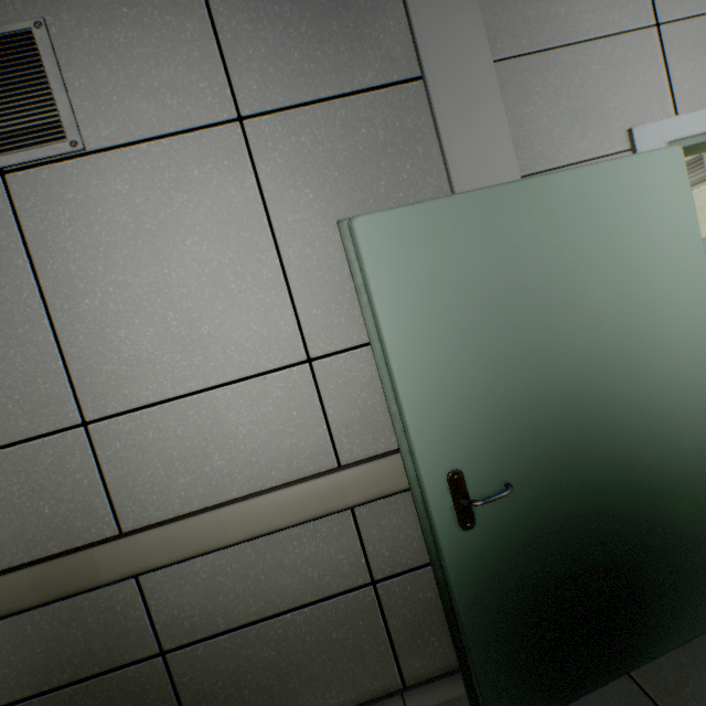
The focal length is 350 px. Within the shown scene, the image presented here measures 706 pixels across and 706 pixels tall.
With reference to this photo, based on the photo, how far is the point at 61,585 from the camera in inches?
53.8

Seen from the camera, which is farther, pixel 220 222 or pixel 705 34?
pixel 705 34

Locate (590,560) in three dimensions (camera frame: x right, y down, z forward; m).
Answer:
(0.95, 0.83, 1.40)

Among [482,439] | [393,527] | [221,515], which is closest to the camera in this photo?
[482,439]

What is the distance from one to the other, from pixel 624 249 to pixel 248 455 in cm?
173

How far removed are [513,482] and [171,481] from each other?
4.44 feet

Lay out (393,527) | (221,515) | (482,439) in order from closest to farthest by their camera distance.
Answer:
(482,439) < (221,515) < (393,527)

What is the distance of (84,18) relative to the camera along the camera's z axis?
134 centimetres

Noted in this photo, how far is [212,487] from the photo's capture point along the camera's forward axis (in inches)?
57.2

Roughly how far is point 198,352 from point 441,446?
3.35 feet

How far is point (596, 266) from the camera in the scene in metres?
1.39

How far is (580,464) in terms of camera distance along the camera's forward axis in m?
1.39

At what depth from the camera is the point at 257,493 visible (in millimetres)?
1421

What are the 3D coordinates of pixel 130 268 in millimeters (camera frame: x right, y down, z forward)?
(-878, -333, 1394)

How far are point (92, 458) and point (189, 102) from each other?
1462 mm

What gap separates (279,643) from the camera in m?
1.50

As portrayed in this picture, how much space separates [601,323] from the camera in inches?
55.1

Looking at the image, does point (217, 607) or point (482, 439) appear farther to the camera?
point (217, 607)

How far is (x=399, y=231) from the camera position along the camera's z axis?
49.1 inches

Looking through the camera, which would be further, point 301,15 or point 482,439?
point 301,15

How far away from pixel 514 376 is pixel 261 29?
1685mm

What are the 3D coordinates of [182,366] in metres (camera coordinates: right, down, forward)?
(-0.69, 0.06, 1.42)

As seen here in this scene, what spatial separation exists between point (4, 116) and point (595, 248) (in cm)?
231
